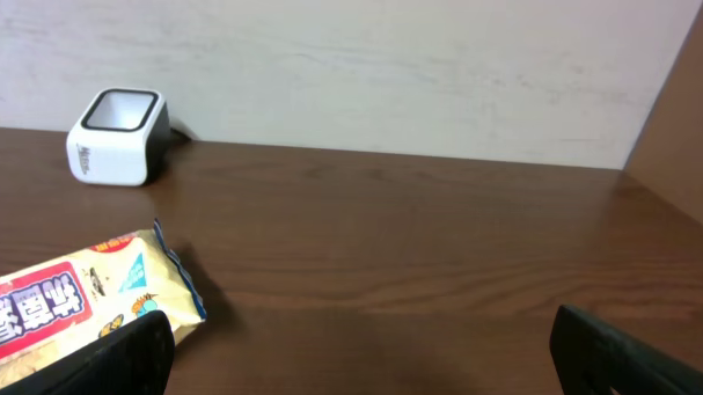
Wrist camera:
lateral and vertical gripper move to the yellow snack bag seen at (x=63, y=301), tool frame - 18.1 cm left, 7.8 cm down
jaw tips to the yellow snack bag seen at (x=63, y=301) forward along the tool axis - 11.2 cm
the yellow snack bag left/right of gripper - Left
